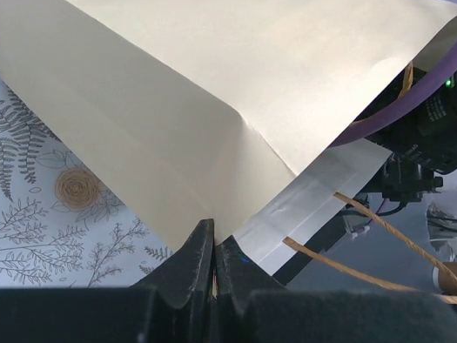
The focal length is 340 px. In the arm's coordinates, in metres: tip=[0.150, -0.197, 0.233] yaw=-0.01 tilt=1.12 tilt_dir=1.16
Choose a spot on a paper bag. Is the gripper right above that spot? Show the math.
Paper bag: pixel (198, 90)
Going straight down, the gripper lands at: (73, 225)
Gap right in the image ≈ -0.024 m, ignoring height (the point only appears right of the landing spot because of the viewpoint)
Gap up in the image ≈ 0.051 m
Image right, in the arm's axes = (cos(yaw), sin(yaw)) = (cos(-0.01), sin(-0.01)) = (1.000, -0.010)
Image up, in the arm's axes = (-sin(yaw), cos(yaw)) = (0.010, 1.000)
Move = gap right × image right + gap up × image up = -0.024 × (1.000, -0.010) + 0.051 × (0.010, 1.000) = (-0.023, 0.051) m
Target = tip + move = (0.150, -0.197) + (-0.023, 0.051) = (0.127, -0.146) m
Distance to move = √((-0.023)² + 0.051²) = 0.056 m
Lined up (within 0.02 m)? 0.056 ≥ 0.02, so no
